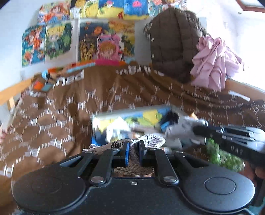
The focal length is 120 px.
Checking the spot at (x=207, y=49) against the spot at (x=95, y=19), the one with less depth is the spot at (x=207, y=49).
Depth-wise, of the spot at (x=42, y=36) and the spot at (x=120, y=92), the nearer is the spot at (x=120, y=92).
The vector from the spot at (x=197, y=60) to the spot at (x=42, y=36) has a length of 122.0cm.
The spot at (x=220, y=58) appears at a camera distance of 52.9cm.
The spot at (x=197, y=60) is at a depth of 64.1cm.
